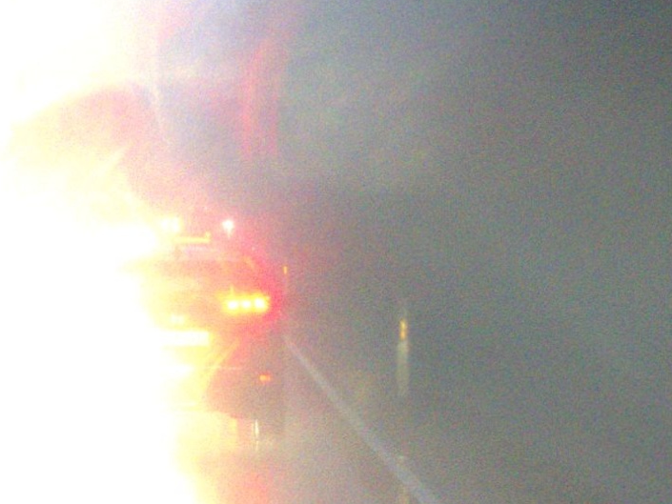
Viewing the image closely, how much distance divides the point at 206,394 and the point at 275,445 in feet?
2.16

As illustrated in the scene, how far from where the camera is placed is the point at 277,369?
985 inches

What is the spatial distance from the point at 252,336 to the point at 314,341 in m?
0.48

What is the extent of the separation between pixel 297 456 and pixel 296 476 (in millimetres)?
159

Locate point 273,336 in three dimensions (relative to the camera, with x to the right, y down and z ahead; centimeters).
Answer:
(-48, 65, 2507)

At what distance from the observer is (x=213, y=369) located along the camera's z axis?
25.0m

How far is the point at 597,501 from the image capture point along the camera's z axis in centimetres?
2140

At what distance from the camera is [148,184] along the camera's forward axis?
24841mm

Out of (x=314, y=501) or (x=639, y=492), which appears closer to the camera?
(x=639, y=492)

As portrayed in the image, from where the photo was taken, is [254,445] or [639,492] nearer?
[639,492]

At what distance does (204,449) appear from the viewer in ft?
81.8

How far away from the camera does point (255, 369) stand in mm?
24990

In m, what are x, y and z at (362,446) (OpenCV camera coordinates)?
(0.20, 1.47, 24.85)

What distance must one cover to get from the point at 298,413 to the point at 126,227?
6.36 ft

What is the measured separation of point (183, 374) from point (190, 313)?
1.52 ft

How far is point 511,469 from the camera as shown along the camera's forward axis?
954 inches

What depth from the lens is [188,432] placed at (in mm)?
24978

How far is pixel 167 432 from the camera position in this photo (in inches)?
985

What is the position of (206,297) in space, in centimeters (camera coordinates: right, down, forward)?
(-99, 35, 2496)

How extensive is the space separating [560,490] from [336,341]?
13.2 ft
